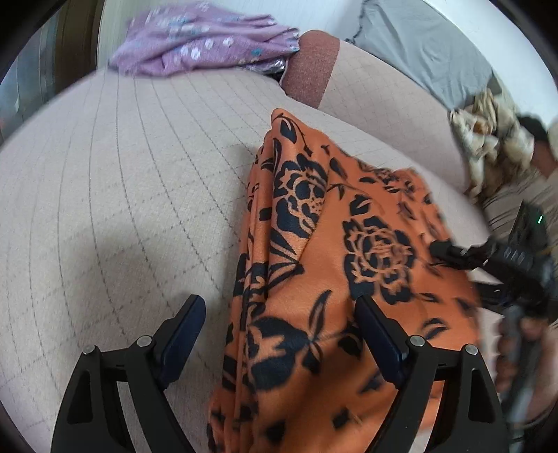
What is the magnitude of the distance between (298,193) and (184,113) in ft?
0.689

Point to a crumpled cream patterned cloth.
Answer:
(488, 146)

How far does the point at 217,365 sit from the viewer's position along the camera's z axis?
106 millimetres

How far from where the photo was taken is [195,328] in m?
0.094

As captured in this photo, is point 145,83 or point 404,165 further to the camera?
point 404,165

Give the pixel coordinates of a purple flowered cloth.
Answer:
[202, 42]

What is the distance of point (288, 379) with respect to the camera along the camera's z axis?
78mm

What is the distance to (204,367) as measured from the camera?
103mm

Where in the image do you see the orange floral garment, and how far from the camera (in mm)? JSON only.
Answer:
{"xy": [335, 265], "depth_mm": 117}

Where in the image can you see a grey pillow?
(419, 49)

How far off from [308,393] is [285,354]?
0.081ft

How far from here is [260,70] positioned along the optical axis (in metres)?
0.398

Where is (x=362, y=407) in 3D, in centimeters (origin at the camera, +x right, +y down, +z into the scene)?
(4.0, 8.3, 7.2)

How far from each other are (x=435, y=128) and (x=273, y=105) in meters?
0.508

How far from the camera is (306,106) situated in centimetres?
35.5

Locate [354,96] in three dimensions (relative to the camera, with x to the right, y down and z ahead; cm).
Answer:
(18.6, -35.0, 42.3)

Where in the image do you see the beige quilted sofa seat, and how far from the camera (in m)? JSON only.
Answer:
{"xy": [115, 216], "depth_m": 0.129}

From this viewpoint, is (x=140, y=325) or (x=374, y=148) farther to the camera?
(x=374, y=148)

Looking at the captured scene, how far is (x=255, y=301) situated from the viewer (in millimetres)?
102

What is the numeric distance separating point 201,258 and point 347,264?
0.096 meters

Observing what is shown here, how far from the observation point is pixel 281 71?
41.9 centimetres

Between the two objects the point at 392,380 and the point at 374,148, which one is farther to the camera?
the point at 374,148
